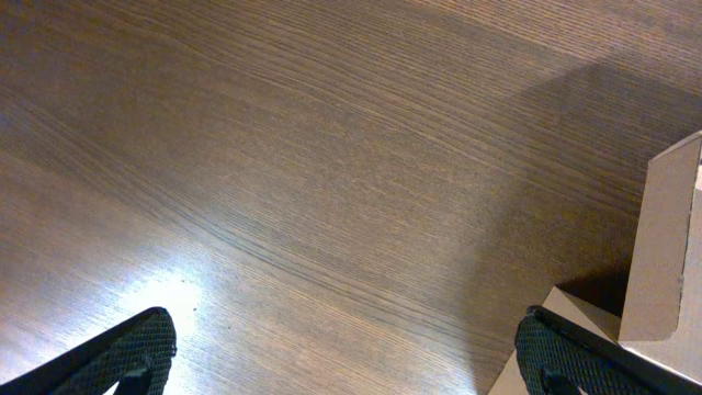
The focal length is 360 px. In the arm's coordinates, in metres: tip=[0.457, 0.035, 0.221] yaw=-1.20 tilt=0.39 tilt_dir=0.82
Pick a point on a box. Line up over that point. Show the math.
Box: pixel (661, 324)
Where the gripper would land: (395, 208)
Error right in the picture ≈ 0.148 m
Error up in the picture ≈ -0.041 m
Picture right, in the arm's axes = (cos(yaw), sin(yaw)) = (cos(-1.20), sin(-1.20)) = (0.362, -0.932)
Picture up, in the arm's axes = (-sin(yaw), cos(yaw)) = (0.932, 0.362)
Move = error right × picture right + error up × picture up = 0.148 × (0.362, -0.932) + (-0.041) × (0.932, 0.362) = (0.015, -0.153) m
Target = tip + move = (0.457, 0.035) + (0.015, -0.153) = (0.472, -0.118) m
Distance to move = √(0.015² + (-0.153)²) = 0.154 m
Lined up before the move (within 0.02 m)? 0.154 ≥ 0.02, so no
